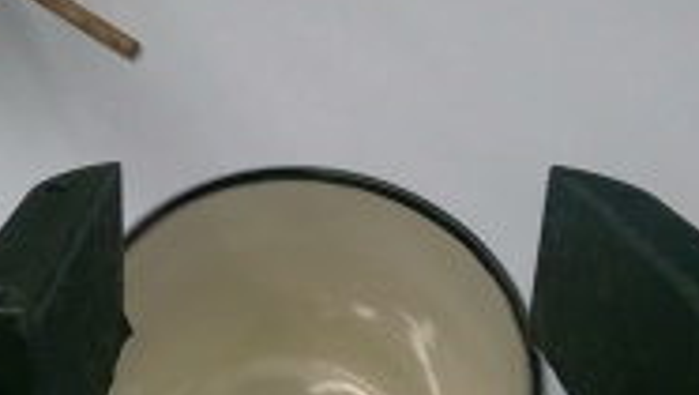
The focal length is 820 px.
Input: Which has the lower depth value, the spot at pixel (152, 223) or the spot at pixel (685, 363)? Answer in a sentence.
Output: Of the spot at pixel (152, 223) and the spot at pixel (685, 363), the shallower in depth is the spot at pixel (685, 363).
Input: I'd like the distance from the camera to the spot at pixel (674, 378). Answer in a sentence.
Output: The distance from the camera to the spot at pixel (674, 378) is 79 millimetres.
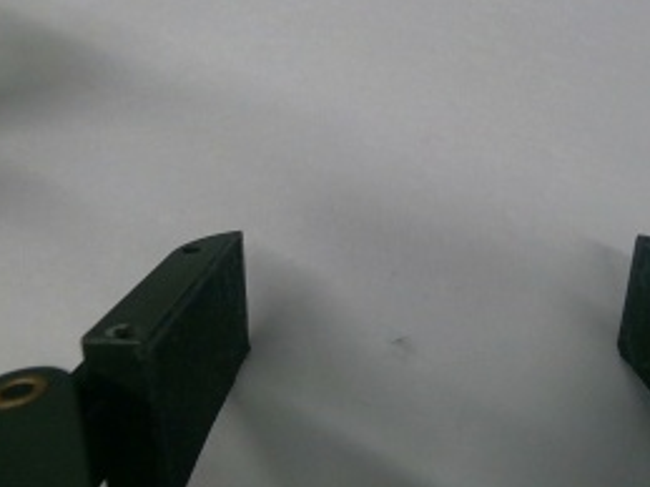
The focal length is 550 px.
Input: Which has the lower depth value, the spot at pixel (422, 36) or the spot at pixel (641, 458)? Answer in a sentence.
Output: Of the spot at pixel (422, 36) and the spot at pixel (641, 458), the shallower in depth is the spot at pixel (641, 458).
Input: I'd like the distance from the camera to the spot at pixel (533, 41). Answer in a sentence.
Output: The distance from the camera to the spot at pixel (533, 41) is 137 millimetres.
